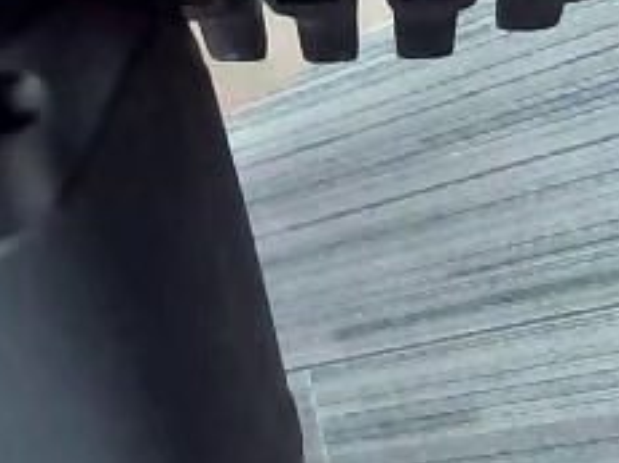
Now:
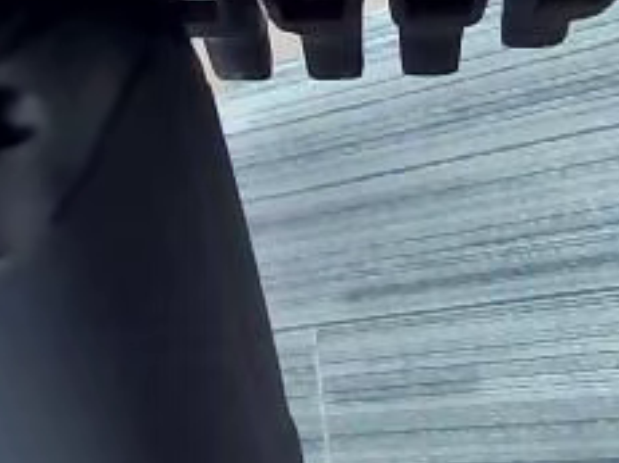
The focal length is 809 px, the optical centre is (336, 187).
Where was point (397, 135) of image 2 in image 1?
[369, 169]
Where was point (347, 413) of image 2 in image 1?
[350, 452]
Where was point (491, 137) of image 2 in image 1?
[465, 164]
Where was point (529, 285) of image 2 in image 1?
[517, 310]
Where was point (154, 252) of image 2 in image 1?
on the gripper
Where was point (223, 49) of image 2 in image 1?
on the gripper
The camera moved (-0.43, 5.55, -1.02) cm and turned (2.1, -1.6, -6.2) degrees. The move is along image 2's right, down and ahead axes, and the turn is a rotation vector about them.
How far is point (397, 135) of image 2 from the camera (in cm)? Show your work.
Same point in image 1: (369, 169)
Lens distortion: small
Without the rotation = (369, 169) rotated by (-2.1, 1.6, 6.2) degrees = (392, 203)
Parallax in y = 203 − 135 = 68 px
Pixels from centre = 203 − 187 = 16 px
Depth = (focal length × move down − pixels from centre × move ahead) / parallax = (809 × 5.55 − 16 × (-1.02)) / 68 = (4489.95 − (-16.32)) / 68 = 4506.27 / 68 = 66.3 cm
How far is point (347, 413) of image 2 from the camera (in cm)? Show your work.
Same point in image 1: (350, 452)
Lens distortion: small
Without the rotation = (350, 452) rotated by (-2.1, 1.6, 6.2) degrees = (342, 486)
Parallax in y = 486 − 413 = 73 px
Pixels from centre = 486 − 187 = 299 px
Depth = (focal length × move down − pixels from centre × move ahead) / parallax = (809 × 5.55 − 299 × (-1.02)) / 73 = (4489.95 − (-304.98)) / 73 = 4794.93 / 73 = 65.7 cm
